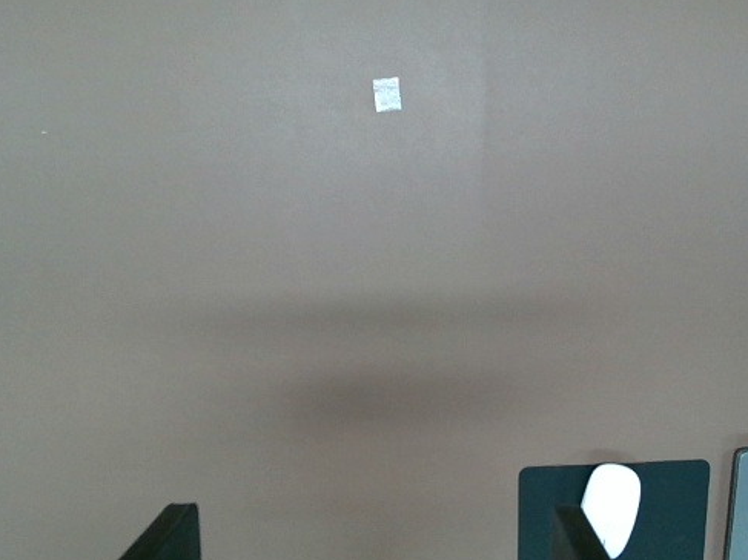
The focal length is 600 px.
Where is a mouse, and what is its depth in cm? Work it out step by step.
Position in the image: (612, 497)
Endpoints: (583, 501), (634, 518)
Size in pixels = √((634 - 583)² + (518 - 501)²) = 54 px
Actual size ≈ 5.9 cm
Distance from the camera = focal length × actual size / size in pixels = 600 × 5.9 / 54 = 65.6 cm
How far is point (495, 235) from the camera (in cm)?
58.3
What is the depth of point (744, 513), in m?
0.639
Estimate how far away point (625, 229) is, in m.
0.585
